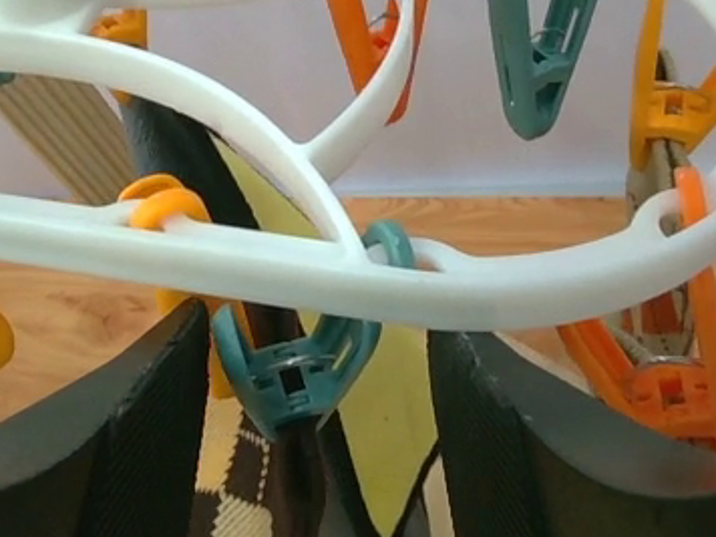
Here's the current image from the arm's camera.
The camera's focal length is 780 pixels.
camera range to the point at 165,214 (mm) = 120
the point at 3,391 camera depth (mm) = 750
camera depth of the point at 668,266 (mm) = 117
